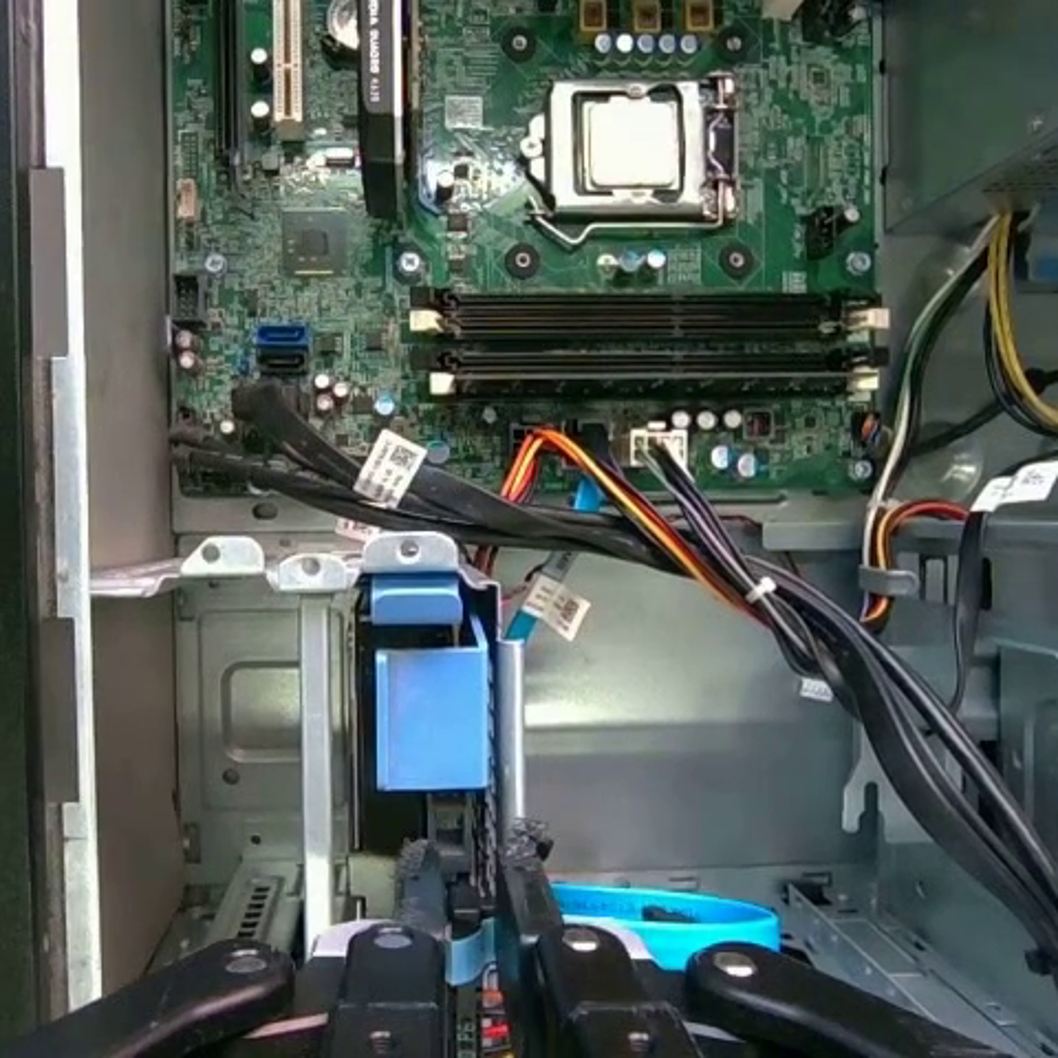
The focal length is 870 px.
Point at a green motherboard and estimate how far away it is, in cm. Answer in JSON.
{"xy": [278, 243], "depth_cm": 29.6}
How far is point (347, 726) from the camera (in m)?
0.17
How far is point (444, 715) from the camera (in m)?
0.16
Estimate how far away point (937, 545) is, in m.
0.26
